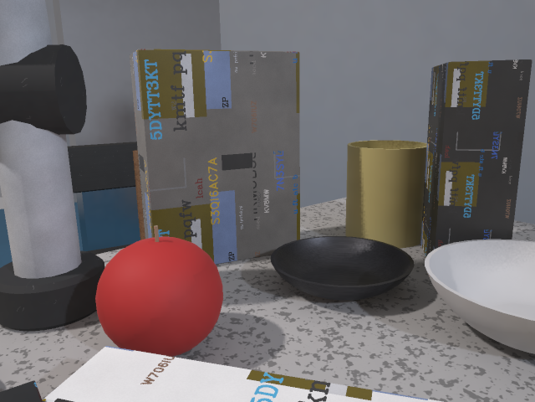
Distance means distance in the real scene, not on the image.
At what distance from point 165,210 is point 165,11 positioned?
2.03 metres

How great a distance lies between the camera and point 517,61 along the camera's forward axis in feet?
1.15

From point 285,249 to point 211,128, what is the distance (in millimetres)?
130

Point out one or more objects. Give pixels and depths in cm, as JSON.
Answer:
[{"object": "box", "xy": [219, 147], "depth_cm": 42.0}, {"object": "bowl", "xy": [342, 266], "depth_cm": 42.1}]

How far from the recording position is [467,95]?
36.4 centimetres

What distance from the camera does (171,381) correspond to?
8.04 inches

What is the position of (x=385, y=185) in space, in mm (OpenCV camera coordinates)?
(122, -16, 465)

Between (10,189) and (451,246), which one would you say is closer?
(10,189)

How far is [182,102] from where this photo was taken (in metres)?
0.40

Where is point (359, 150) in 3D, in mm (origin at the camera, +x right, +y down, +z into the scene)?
(97, -53, 474)

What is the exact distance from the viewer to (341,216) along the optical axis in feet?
1.99

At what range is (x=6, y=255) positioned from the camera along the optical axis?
118.32 inches

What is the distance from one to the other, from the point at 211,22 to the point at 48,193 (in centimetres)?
221.8

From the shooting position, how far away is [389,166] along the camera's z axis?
460mm

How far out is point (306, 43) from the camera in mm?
3425

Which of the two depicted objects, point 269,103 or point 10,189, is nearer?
point 10,189

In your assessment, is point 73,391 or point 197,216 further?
point 197,216

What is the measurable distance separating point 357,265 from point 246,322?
136mm
